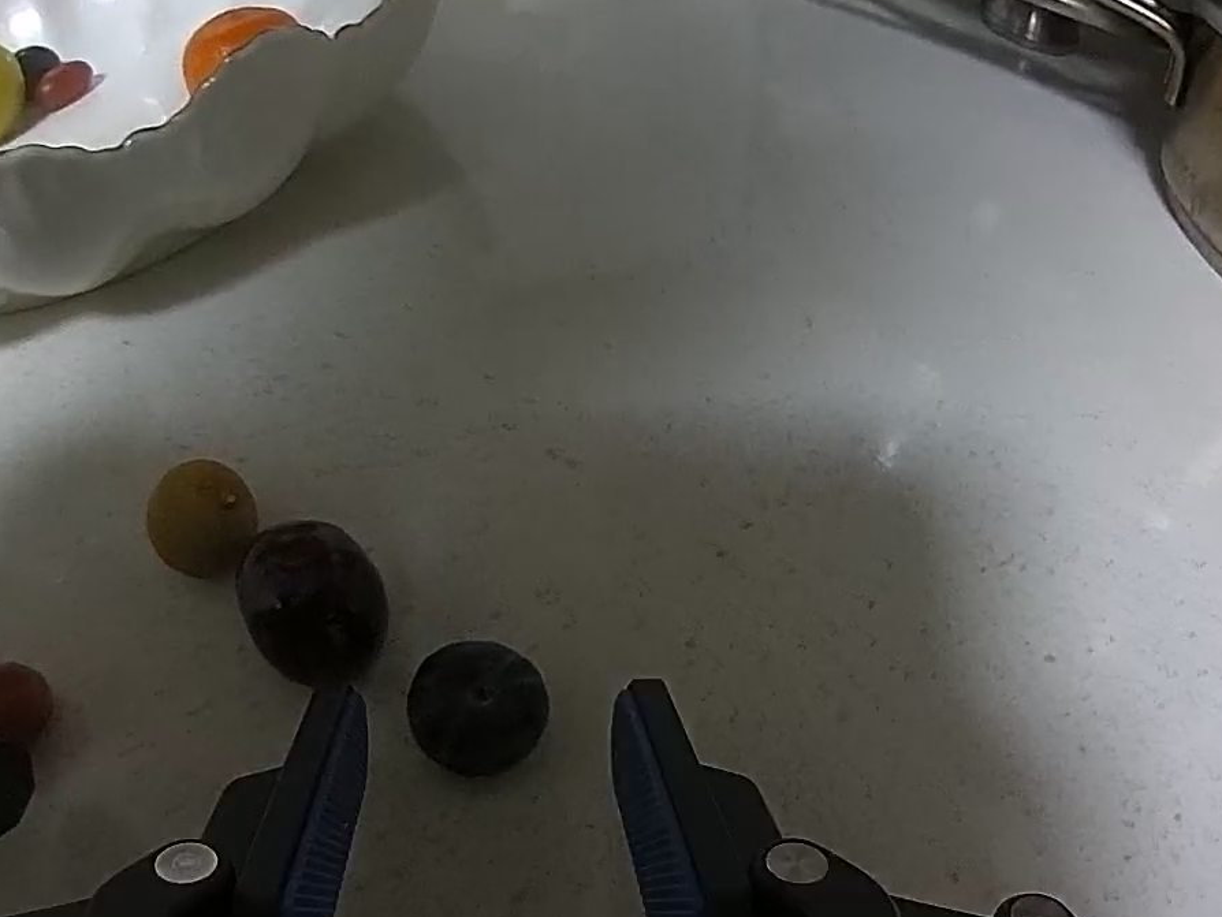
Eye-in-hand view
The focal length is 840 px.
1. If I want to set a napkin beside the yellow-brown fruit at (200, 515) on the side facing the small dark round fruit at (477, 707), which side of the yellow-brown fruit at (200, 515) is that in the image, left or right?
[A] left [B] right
B
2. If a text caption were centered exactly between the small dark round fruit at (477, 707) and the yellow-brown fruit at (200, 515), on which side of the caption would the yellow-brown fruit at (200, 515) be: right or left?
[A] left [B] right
A
